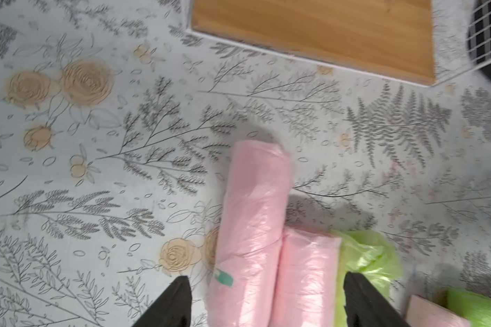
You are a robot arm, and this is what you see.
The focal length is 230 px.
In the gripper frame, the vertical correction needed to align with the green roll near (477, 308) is 14.6cm down.
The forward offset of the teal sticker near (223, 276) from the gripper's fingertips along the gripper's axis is 5.7cm.
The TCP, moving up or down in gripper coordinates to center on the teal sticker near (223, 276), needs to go 7.2cm down.
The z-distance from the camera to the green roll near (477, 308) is 23.1cm.
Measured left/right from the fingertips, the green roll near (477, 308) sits 21.0cm to the right.
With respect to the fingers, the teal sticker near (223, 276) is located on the left.
